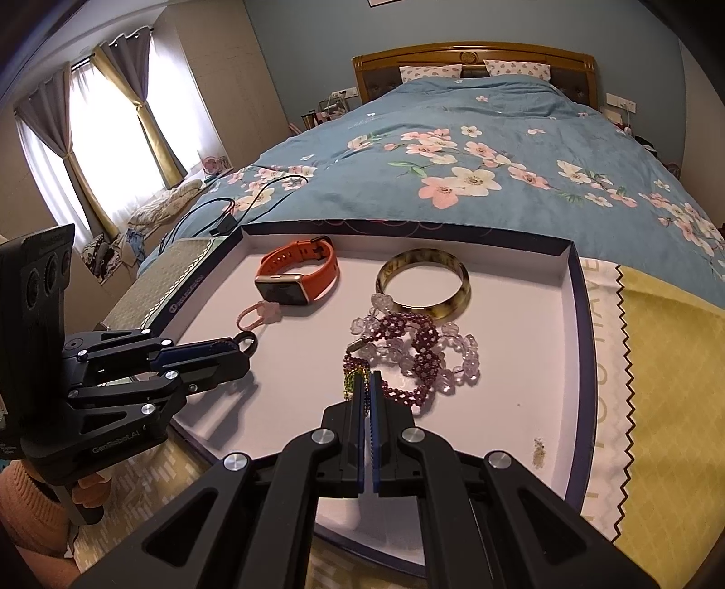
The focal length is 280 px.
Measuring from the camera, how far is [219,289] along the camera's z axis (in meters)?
0.247

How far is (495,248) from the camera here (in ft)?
0.553

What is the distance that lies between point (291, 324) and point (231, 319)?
63 mm

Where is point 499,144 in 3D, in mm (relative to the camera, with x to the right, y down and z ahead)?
(346, -432, 554)

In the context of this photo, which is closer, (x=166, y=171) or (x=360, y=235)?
(x=360, y=235)

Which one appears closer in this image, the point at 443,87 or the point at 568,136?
the point at 568,136

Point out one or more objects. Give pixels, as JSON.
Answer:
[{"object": "clear bead bracelet", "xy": [458, 363]}, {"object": "purple bead bracelet", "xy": [410, 349]}]

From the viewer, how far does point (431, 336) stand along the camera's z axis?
136 millimetres

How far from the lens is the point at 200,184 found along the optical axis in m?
1.810

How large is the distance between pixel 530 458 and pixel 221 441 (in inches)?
6.68

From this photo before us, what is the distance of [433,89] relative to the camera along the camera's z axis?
4.036 feet

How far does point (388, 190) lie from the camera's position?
404 millimetres

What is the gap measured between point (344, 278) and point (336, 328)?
4.6 centimetres

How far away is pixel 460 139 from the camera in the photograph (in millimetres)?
557

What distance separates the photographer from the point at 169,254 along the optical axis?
1.226 feet

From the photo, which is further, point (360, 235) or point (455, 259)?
point (360, 235)

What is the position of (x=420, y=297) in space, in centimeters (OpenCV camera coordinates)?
(3.6, -1.0, 17.7)

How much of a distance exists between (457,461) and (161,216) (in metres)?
2.251
